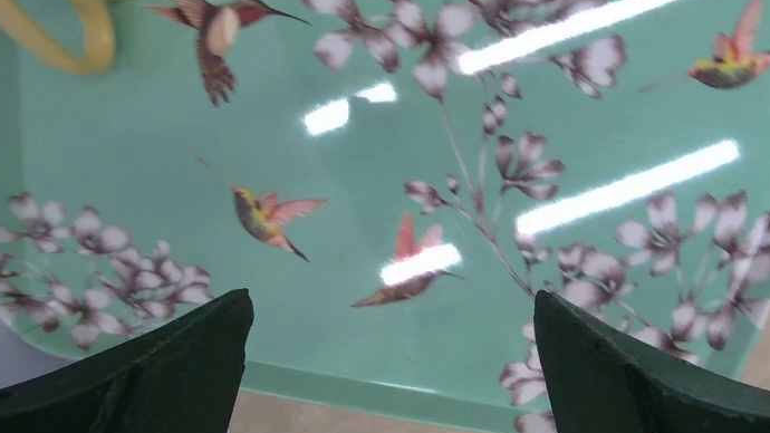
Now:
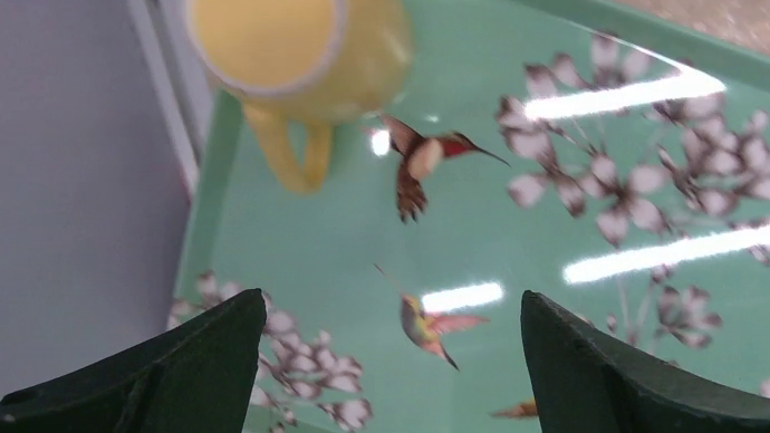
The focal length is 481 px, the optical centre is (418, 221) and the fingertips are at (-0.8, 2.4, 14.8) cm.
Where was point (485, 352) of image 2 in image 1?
[332, 238]
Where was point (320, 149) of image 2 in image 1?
[97, 28]
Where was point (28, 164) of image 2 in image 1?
out of view
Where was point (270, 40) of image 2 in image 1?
out of view
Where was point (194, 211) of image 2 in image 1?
out of view
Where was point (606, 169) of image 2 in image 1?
[411, 14]
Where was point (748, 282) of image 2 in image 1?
[581, 119]
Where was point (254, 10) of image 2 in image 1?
out of view
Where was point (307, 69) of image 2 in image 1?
out of view
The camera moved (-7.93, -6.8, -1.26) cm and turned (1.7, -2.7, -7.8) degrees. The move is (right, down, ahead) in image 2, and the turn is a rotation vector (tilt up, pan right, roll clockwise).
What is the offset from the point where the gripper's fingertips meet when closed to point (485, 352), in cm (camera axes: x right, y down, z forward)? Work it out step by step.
Match in image 1: (332, 238)
Lens distortion: small
Without the rotation = (332, 238) rotated by (-1.7, 2.7, 7.8) degrees = (353, 242)
Parallax in x = 353 - 485 = -132 px
Pixels from centre = 353 - 418 = -65 px
Depth = (focal length · move right - pixels from centre · move ahead) / parallax = (481 · (-7.93) - (-65) · (-1.26)) / (-132) = (-3814.33 - 81.9) / (-132) = -3896.23 / (-132) = 29.5 cm
Right of the camera = (x - centre x) · depth / focal length = (485 - 418) · 29.5 / 481 = 4.1 cm
Down from the camera = (y - centre y) · depth / focal length = (352 - 221) · 29.5 / 481 = 8.0 cm
Offset = (right, down, depth) - fingertips = (4.1, 8.0, 29.5) - (-0.8, 2.4, 14.8) = (4.9, 5.6, 14.7) cm
Between the fingers? no
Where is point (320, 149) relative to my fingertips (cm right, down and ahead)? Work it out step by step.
Match in image 1: (97, 28)
Lens distortion: small
Without the rotation = (97, 28) rotated by (-1.7, 2.7, 7.8) degrees = (159, 11)
Parallax in x = 159 - 320 = -161 px
Pixels from centre = 159 - 418 = -259 px
Depth = (focal length · move right - pixels from centre · move ahead) / parallax = (481 · (-7.93) - (-259) · (-1.26)) / (-161) = (-3814.33 - 326.34) / (-161) = -4140.67 / (-161) = 25.7 cm
Right of the camera = (x - centre x) · depth / focal length = (320 - 418) · 25.7 / 481 = -5.2 cm
Down from the camera = (y - centre y) · depth / focal length = (149 - 221) · 25.7 / 481 = -3.8 cm
Offset = (right, down, depth) - fingertips = (-5.2, -3.8, 25.7) - (-0.8, 2.4, 14.8) = (-4.4, -6.2, 10.9) cm
Between the fingers? no
